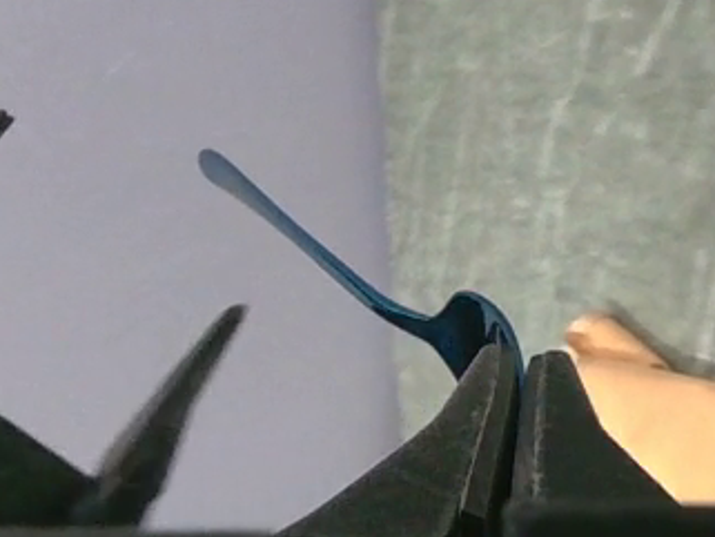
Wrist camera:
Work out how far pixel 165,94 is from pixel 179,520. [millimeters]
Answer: 312
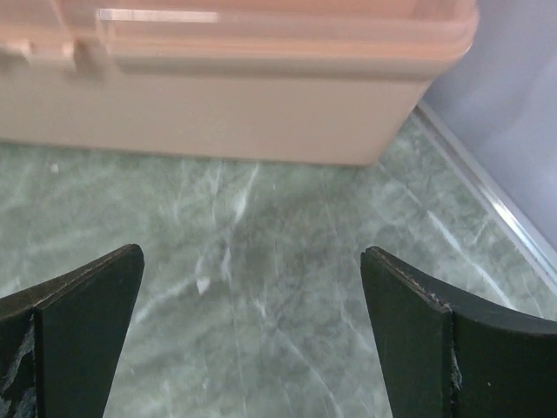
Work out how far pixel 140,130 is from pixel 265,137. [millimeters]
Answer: 75
